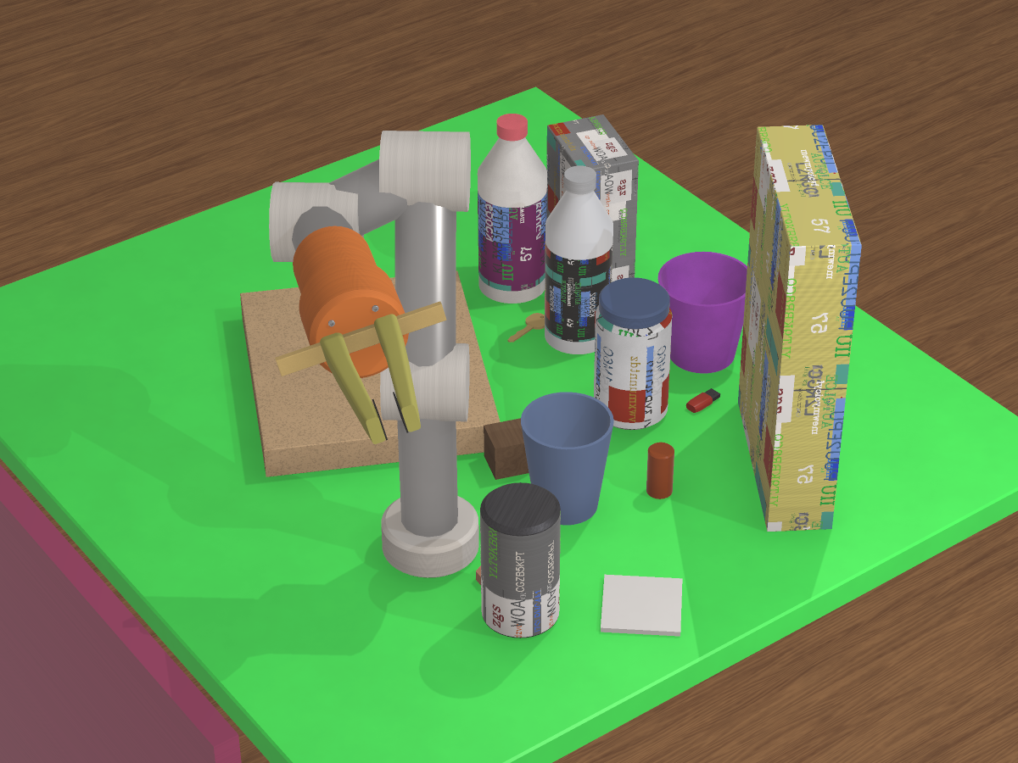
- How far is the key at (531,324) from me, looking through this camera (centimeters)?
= 235
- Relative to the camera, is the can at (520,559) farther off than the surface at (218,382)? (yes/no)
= No.
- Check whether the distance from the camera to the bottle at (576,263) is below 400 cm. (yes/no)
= Yes.
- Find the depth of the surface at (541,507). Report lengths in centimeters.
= 195
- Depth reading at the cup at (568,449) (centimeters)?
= 205
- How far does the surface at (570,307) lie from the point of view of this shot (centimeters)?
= 228
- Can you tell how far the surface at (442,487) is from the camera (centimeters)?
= 202
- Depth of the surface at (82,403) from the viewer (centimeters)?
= 226
